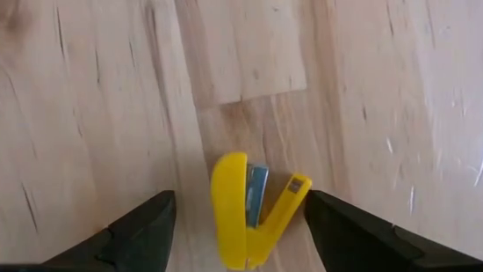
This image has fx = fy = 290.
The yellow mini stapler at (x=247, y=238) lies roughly 1.8 centimetres from the fingertips.
